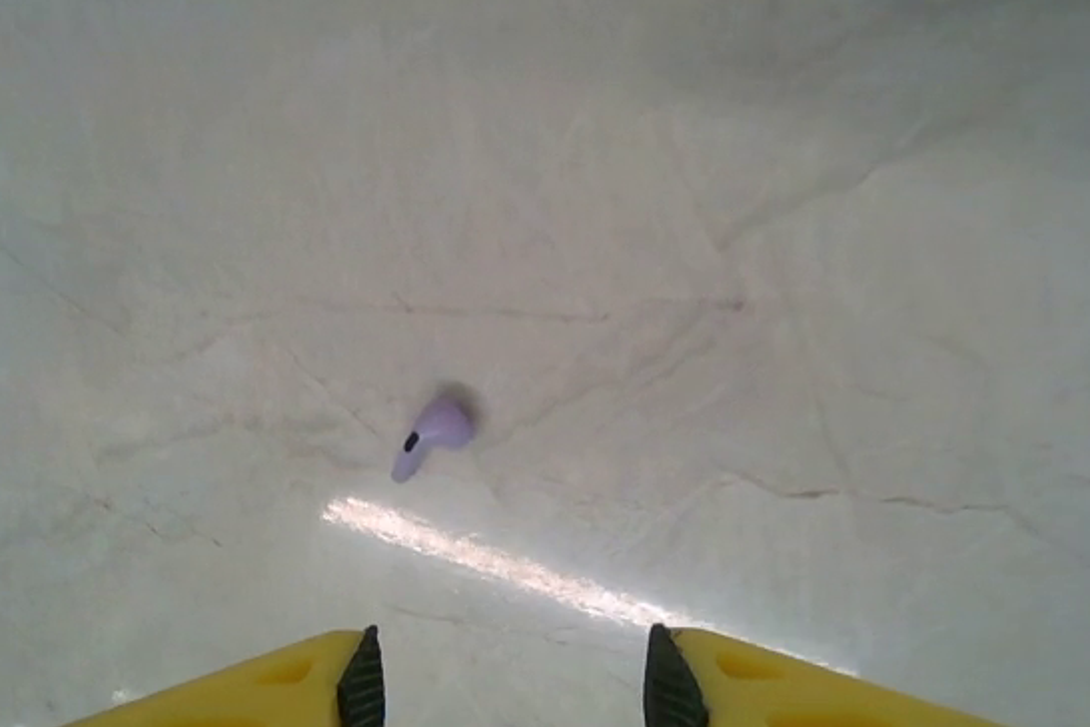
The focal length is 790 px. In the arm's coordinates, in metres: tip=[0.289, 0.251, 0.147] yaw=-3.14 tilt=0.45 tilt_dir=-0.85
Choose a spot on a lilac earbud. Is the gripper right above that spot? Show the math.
Lilac earbud: pixel (444, 426)
Spot straight below the gripper: (655, 440)
Offset right in the picture ≈ -0.061 m
Offset up in the picture ≈ 0.002 m
Picture right, in the arm's axes = (cos(yaw), sin(yaw)) = (cos(-3.14), sin(-3.14)) = (-1.000, -0.002)
Picture up, in the arm's axes = (-sin(yaw), cos(yaw)) = (0.002, -1.000)
Move = offset right · picture right + offset up · picture up = -0.061 · (-1.000, -0.002) + 0.002 · (0.002, -1.000) = (0.061, -0.002) m
New position = tip + move = (0.289, 0.251) + (0.061, -0.002) = (0.350, 0.249) m
Distance to move = √(0.061² + (-0.002)²) = 0.061 m
Lined up (within 0.02 m)? 0.061 ≥ 0.02, so no
